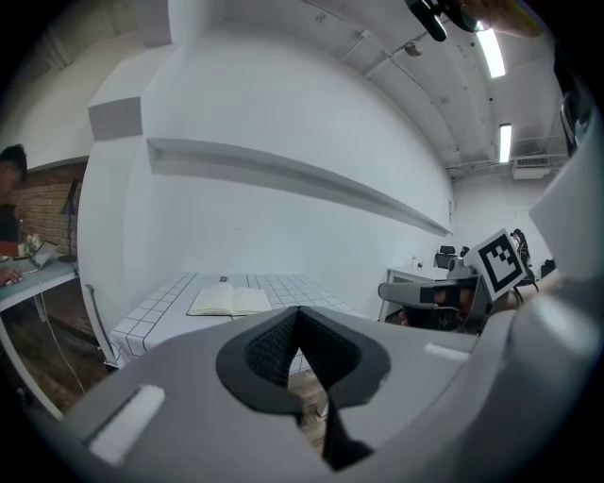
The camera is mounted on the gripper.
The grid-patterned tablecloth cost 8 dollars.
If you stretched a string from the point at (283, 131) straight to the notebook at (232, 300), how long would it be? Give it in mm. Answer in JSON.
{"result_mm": 925}

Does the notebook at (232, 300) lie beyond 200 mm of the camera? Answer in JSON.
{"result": true}

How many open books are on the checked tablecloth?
One

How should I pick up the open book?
Close it, then grip its spine

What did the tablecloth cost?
It cost 8 dollars.

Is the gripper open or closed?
The gripper looks closed, with its fingertips together.

